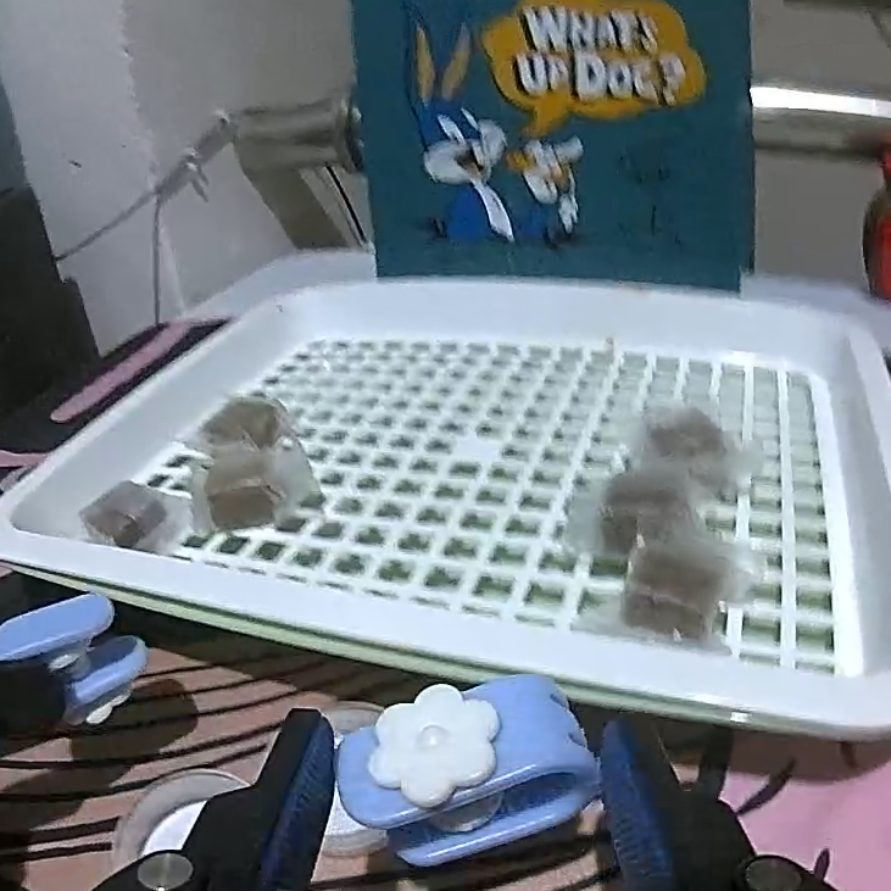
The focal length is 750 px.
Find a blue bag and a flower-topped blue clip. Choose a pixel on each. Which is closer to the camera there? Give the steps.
Blue bag: at (549, 34), depth ≈ 39.4 cm
Flower-topped blue clip: at (454, 772), depth ≈ 10.9 cm
Compare the depths: 10.9 < 39.4
Answer: flower-topped blue clip
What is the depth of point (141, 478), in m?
0.299
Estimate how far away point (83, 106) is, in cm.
47.5
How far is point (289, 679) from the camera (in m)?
0.214
